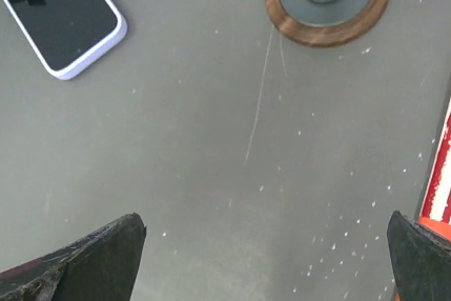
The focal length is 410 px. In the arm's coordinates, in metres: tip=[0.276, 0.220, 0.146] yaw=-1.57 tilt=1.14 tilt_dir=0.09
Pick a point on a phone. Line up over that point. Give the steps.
Phone: pixel (69, 21)
Going straight down, the gripper lands at: (306, 248)
Offset right in the image ≈ -0.193 m
Offset up in the image ≈ 0.185 m
Image right, in the arm's axes = (cos(yaw), sin(yaw)) = (cos(-1.57), sin(-1.57)) = (0.001, -1.000)
Image up, in the arm's axes = (-sin(yaw), cos(yaw)) = (1.000, 0.001)
Move = offset right × image right + offset up × image up = -0.193 × (0.001, -1.000) + 0.185 × (1.000, 0.001) = (0.185, 0.193) m
New position = tip + move = (0.276, 0.220) + (0.185, 0.193) = (0.461, 0.413) m
Distance to move = √(0.185² + 0.193²) = 0.267 m
Lined up already (within 0.02 m)? 0.267 ≥ 0.02, so no
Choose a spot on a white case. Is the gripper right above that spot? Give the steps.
White case: pixel (116, 35)
Going straight down, the gripper lands at: (306, 248)
Offset right in the image ≈ -0.150 m
Offset up in the image ≈ 0.169 m
Image right, in the arm's axes = (cos(yaw), sin(yaw)) = (cos(-1.57), sin(-1.57)) = (0.001, -1.000)
Image up, in the arm's axes = (-sin(yaw), cos(yaw)) = (1.000, 0.001)
Move = offset right × image right + offset up × image up = -0.150 × (0.001, -1.000) + 0.169 × (1.000, 0.001) = (0.169, 0.150) m
New position = tip + move = (0.276, 0.220) + (0.169, 0.150) = (0.445, 0.370) m
Distance to move = √(0.169² + 0.150²) = 0.226 m
Lined up (within 0.02 m)? 0.226 ≥ 0.02, so no
